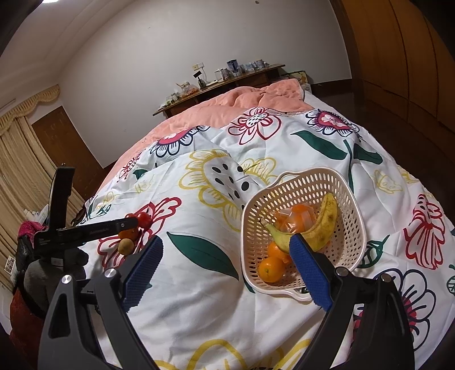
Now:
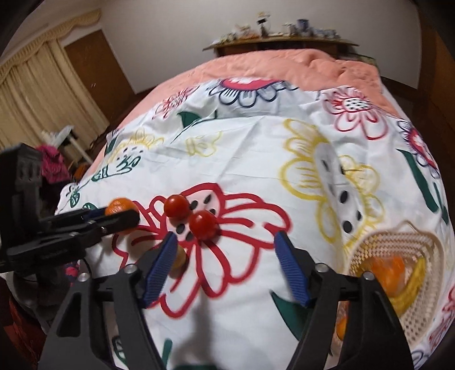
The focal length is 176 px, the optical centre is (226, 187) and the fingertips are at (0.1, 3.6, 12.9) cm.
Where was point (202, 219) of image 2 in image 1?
[140, 216]
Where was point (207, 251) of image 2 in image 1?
[145, 233]
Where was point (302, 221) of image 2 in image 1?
[188, 199]
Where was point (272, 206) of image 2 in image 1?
[173, 198]
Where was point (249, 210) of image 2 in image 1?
[163, 205]
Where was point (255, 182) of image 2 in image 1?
[167, 192]
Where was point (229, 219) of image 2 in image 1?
[155, 214]
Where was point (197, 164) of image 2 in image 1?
[141, 196]
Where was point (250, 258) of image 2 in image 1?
[160, 224]
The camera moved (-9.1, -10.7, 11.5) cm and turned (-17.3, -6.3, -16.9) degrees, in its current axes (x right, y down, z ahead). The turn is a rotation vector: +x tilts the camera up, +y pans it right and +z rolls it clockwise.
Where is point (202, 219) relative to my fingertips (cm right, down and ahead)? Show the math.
Match in image 1: (140, 216)
Lens distortion: small
Without the rotation = (140, 216) rotated by (17.3, 6.3, 16.9) degrees = (165, 140)
Parallax in y = 140 - 219 = -79 px
Pixels from centre = 140 - 187 = -47 px
Depth = (focal length * move down - pixels from centre * move ahead) / parallax = (176 * (-10.7) - (-47) * 11.5) / (-79) = (-1883.2 - (-540.5)) / (-79) = -1342.7 / (-79) = 17.0 cm
Right of the camera = (x - centre x) * depth / focal length = (202 - 226) * 17.0 / 176 = -2.3 cm
Down from the camera = (y - centre y) * depth / focal length = (219 - 187) * 17.0 / 176 = 3.1 cm
From the fingertips = (right, down, depth) - fingertips = (-2.3, 3.1, 17.0) - (0.1, 3.6, 12.9) = (-2.4, -0.5, 4.1) cm
If I closed now, would that point be between the fingertips? no
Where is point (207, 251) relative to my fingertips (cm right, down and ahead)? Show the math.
Match in image 1: (145, 233)
Lens distortion: large, but it mostly cancels out here
Without the rotation = (145, 233) rotated by (17.3, 6.3, 16.9) degrees = (167, 158)
Parallax in y = 158 - 251 = -93 px
Pixels from centre = 158 - 187 = -29 px
Depth = (focal length * move down - pixels from centre * move ahead) / parallax = (176 * (-10.7) - (-29) * 11.5) / (-93) = (-1883.2 - (-333.5)) / (-93) = -1549.7 / (-93) = 16.7 cm
Right of the camera ~ -1.9 cm
Down from the camera ~ 6.4 cm
From the fingertips = (right, down, depth) - fingertips = (-1.9, 6.4, 16.7) - (0.1, 3.6, 12.9) = (-2.0, 2.8, 3.8) cm
If I closed now, would that point be between the fingertips? no
